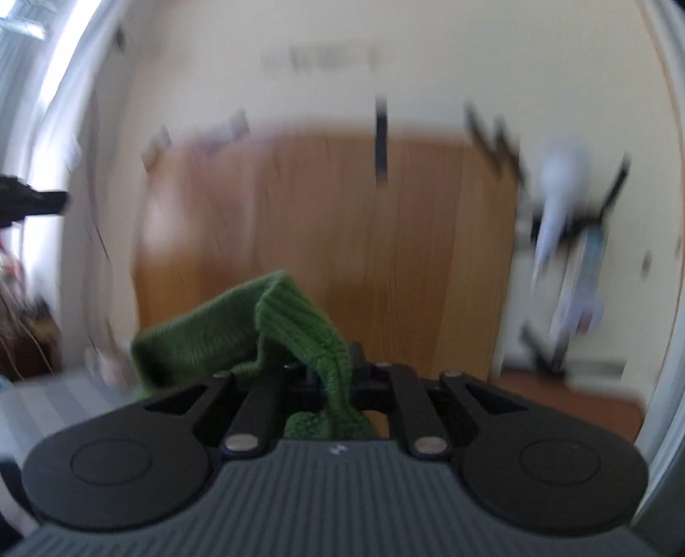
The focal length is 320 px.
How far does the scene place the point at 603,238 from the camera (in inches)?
10.66

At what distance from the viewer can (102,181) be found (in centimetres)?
63.3

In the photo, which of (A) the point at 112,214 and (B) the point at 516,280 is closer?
(B) the point at 516,280

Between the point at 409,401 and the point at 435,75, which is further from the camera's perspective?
the point at 435,75

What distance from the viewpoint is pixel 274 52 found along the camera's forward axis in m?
0.476

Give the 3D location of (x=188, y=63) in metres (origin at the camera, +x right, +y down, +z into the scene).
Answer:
(-0.348, -0.499, 0.553)

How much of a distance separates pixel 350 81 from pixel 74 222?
0.726 m

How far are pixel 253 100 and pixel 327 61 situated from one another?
148 millimetres

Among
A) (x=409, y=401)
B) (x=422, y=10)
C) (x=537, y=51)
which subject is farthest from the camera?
(x=422, y=10)

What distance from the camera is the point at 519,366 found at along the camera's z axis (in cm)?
35.0

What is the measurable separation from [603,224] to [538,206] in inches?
3.71

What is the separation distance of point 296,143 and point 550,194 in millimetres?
352

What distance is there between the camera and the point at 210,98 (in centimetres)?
52.6

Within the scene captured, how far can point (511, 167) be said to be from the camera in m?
0.350

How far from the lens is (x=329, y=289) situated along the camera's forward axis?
0.428 metres

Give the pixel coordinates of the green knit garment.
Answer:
[296, 339]

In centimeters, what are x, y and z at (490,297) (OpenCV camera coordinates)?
(19.0, 2.4, 36.6)

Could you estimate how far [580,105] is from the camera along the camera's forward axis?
0.295 m
